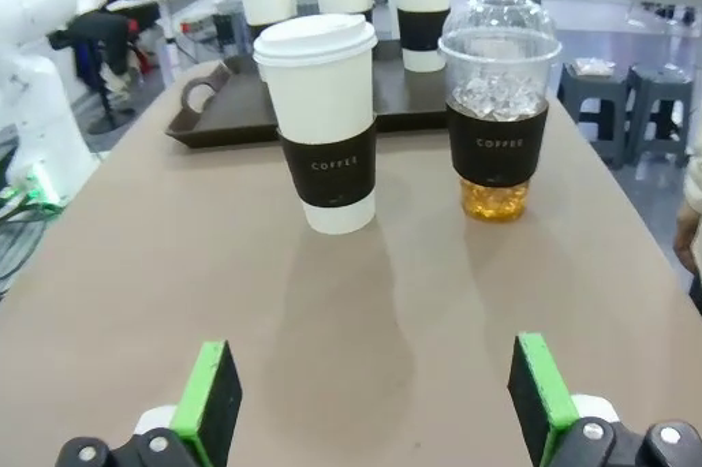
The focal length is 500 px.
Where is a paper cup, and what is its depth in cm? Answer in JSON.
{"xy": [318, 122], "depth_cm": 34.1}
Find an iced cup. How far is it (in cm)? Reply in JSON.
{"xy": [497, 107], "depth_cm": 35.0}
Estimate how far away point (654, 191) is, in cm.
195.1
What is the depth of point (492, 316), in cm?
32.7
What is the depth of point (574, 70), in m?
2.007
